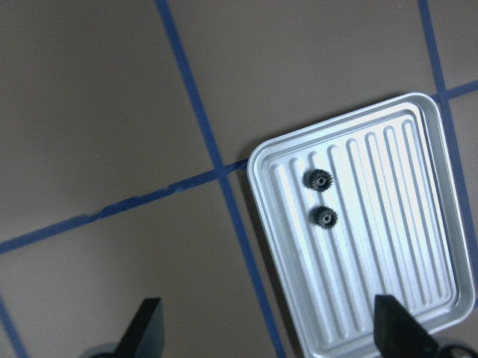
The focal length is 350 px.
**Which way must you shift to be aligned with the small black gear at (317,179): left or right?
A) left
B) right**
B

**How far does the hand have to reach forward to get level with the tray at (396,242)?
A) 7.7 inches
B) 25.9 inches
C) 17.3 inches
D) 11.5 inches**
A

**I need the approach-axis distance from the fingertips to the small black gear at (317,179).
A) 3.9 inches
B) 6.9 inches**
B

**how far up or down should you move the gripper, in its own frame, to line up on the small black gear at (317,179)?
A) up by 1.6 inches
B) down by 1.6 inches**
A

**How far left/right must the TCP travel to sit in line with the tray at (396,242)?
A) left by 5.8 inches
B) right by 5.8 inches**
B

